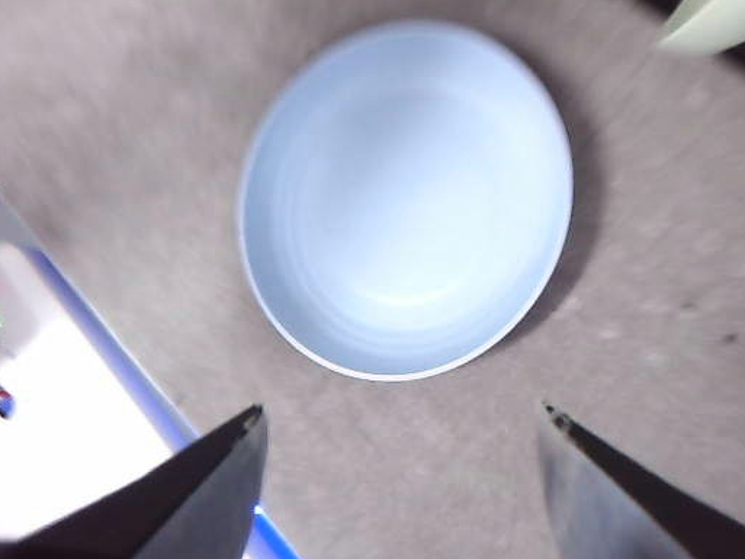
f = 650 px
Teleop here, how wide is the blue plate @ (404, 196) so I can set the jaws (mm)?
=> 198 millimetres
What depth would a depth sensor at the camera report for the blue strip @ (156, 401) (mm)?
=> 439 millimetres
